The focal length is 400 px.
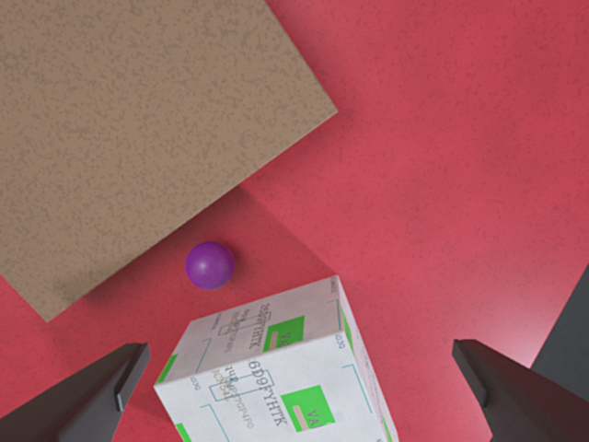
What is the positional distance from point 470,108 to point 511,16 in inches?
2.28

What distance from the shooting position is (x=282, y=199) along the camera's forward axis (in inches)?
11.58

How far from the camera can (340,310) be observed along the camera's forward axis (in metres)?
0.256

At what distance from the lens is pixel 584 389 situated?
4.173 feet

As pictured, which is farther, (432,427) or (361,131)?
(432,427)

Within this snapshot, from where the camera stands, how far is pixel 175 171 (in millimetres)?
246

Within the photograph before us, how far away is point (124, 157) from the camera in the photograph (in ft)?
0.806

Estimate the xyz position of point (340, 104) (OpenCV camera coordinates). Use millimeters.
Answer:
(31, -78, 272)

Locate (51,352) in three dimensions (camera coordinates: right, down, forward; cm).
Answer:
(-20.8, 11.2, 34.5)

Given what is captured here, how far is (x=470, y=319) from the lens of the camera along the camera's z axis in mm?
313

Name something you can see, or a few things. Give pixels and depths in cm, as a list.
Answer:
- box (277, 374): 24.4 cm
- ball (210, 265): 27.6 cm

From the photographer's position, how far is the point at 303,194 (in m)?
0.292

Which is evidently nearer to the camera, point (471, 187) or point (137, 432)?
point (471, 187)

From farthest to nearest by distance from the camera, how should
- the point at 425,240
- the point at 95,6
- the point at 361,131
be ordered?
the point at 425,240
the point at 361,131
the point at 95,6

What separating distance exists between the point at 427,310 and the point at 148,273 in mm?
220

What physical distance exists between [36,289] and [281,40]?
230 millimetres

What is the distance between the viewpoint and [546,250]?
294 millimetres

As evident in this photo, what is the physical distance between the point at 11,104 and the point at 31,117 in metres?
0.013
